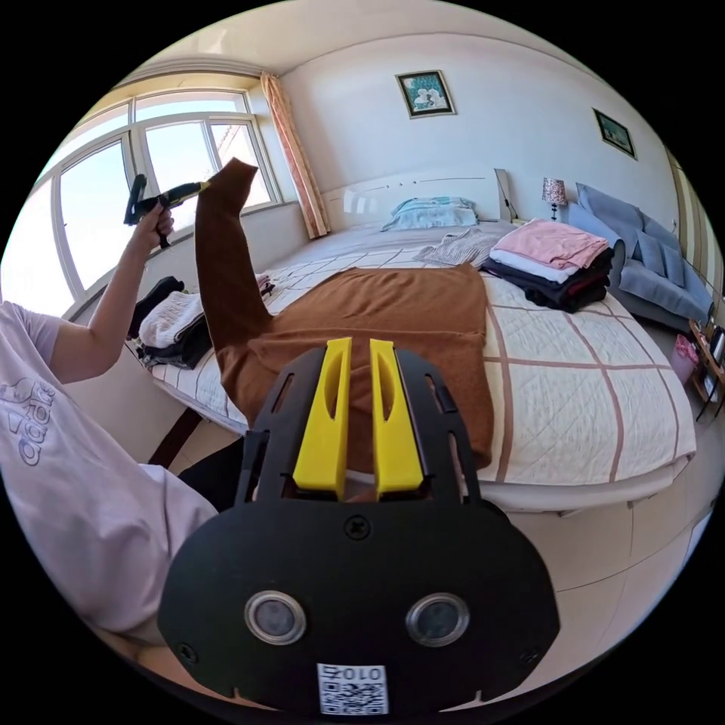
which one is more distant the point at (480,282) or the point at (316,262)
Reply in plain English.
From the camera's viewpoint, the farther of the point at (480,282) and the point at (316,262) is the point at (316,262).
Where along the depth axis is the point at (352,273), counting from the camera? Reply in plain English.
In camera coordinates, the point at (352,273) has a depth of 79.2cm.
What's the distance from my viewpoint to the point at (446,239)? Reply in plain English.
From the lens, the point at (446,239) is about 80.8cm away.
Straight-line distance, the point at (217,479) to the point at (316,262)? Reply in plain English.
From the point at (217,479) to the point at (316,262) it is 120.5cm.
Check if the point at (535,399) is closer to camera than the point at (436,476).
no
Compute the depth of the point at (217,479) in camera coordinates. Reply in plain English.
The camera is separated from the point at (217,479) by 39.6cm.
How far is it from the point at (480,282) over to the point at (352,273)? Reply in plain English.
A straight line from the point at (480,282) to the point at (352,273) would be 48.8cm long.
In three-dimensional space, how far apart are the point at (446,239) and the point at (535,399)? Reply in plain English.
A straight line from the point at (446,239) to the point at (535,399) would be 86.0cm long.
